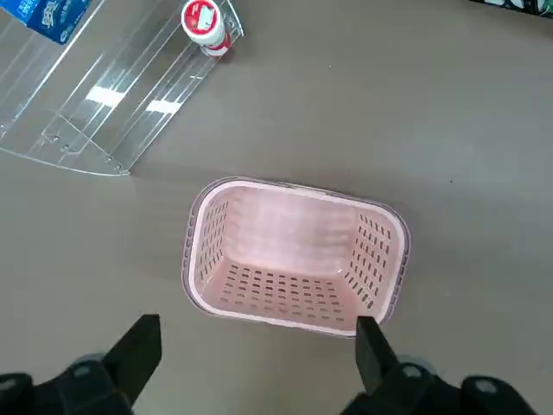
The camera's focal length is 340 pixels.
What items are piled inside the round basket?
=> The basket is rectangular with rounded corners rather than round, and it is empty.
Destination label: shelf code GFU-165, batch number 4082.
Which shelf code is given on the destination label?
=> The shelf code given on the label is GFU-165.
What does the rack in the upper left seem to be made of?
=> It seems to be made of clear plastic, such as acrylic.
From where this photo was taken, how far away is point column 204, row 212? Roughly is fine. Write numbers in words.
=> four hundred thirty-nine millimetres
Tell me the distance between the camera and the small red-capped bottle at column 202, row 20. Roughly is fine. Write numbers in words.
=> four hundred forty-six millimetres
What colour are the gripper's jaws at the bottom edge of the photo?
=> The gripper's jaws are black.
